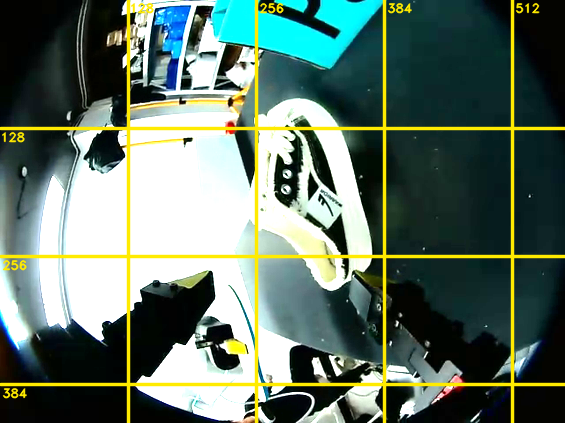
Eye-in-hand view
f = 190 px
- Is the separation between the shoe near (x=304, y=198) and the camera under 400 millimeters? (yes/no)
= Yes
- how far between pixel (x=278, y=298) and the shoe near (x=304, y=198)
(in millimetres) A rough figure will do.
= 359
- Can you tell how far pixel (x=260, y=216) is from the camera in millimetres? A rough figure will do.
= 235
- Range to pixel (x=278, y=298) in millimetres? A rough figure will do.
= 446
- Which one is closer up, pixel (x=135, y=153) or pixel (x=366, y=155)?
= pixel (x=366, y=155)
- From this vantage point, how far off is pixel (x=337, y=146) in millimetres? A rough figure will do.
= 203
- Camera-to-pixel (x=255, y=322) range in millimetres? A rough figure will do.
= 1452
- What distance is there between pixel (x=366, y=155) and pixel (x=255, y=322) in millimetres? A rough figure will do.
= 1707
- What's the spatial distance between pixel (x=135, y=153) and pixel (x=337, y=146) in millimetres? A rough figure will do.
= 2245
